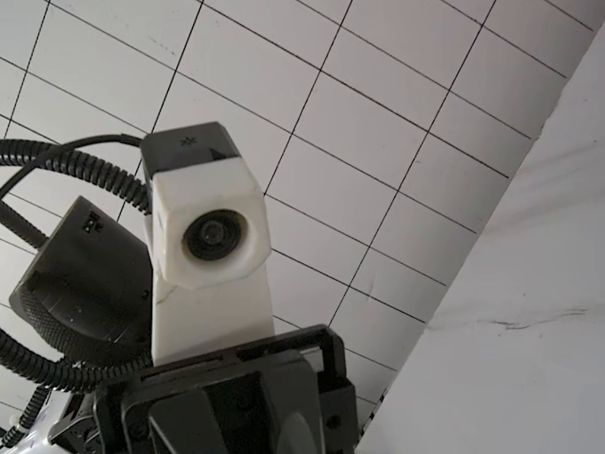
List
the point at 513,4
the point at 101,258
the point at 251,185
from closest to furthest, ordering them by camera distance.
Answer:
1. the point at 251,185
2. the point at 101,258
3. the point at 513,4

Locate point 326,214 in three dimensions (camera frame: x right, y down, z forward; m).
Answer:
(0.027, -0.013, 0.717)

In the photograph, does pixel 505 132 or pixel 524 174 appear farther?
pixel 505 132

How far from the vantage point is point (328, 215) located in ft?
2.354

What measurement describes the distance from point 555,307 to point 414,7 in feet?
1.264

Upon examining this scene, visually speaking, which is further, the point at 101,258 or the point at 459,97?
the point at 459,97

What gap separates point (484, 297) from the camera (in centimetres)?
62.8

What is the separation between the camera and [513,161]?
2.485ft

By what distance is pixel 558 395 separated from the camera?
0.470 m

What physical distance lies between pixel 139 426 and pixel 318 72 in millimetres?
575

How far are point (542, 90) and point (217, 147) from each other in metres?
0.688

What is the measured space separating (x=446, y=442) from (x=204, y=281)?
1.639ft

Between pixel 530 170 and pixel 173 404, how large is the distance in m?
0.589

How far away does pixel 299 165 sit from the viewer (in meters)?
0.697

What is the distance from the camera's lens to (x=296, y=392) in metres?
0.171

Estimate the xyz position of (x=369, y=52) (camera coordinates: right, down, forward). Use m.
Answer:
(0.079, -0.204, 0.692)

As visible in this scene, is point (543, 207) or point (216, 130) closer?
point (216, 130)

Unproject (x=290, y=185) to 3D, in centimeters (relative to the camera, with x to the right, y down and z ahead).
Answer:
(-2.2, -5.0, 69.9)

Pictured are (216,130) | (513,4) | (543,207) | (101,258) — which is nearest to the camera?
(216,130)

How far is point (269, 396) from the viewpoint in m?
0.170

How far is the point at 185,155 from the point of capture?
0.523 feet

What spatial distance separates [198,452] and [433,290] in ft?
2.139

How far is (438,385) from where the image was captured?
629 mm
